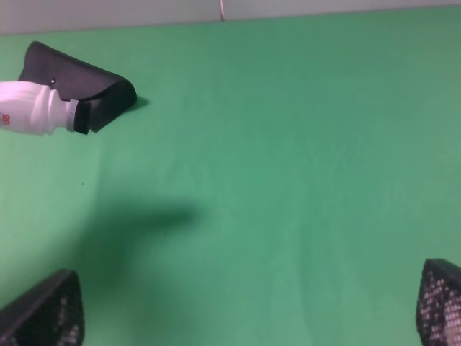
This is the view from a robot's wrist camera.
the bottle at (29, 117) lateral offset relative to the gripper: Left 0.155 metres
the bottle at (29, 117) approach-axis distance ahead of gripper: 0.226 metres
